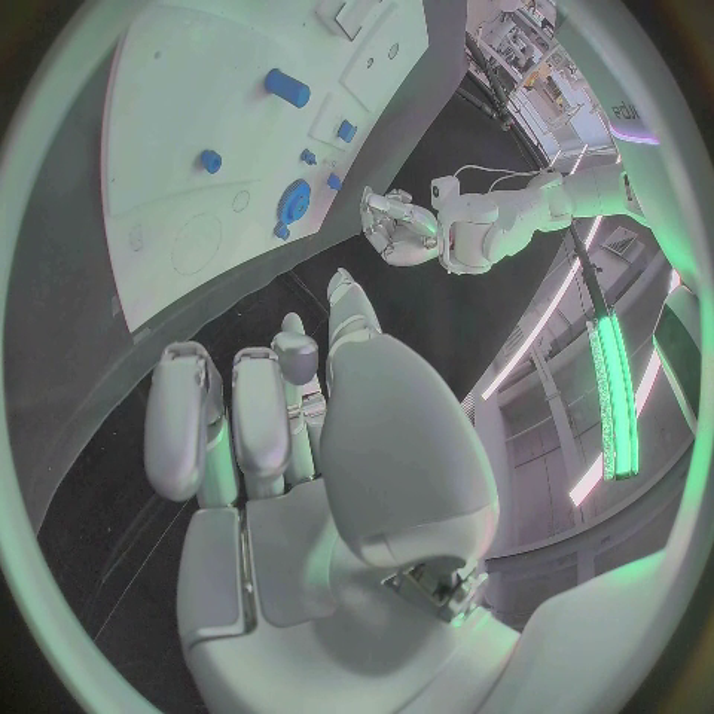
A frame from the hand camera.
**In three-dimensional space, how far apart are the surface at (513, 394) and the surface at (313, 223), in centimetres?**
That's roughly 281.5 centimetres.

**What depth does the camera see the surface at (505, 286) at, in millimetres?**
Estimated at 956 millimetres.

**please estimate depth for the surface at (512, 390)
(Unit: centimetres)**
Estimated at 208.1 centimetres.

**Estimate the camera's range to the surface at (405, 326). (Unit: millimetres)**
I'd estimate 1108 millimetres.

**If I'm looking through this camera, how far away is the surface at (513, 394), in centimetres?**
The surface at (513, 394) sits about 205.0 centimetres away.

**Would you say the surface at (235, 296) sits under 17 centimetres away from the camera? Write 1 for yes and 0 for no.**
0

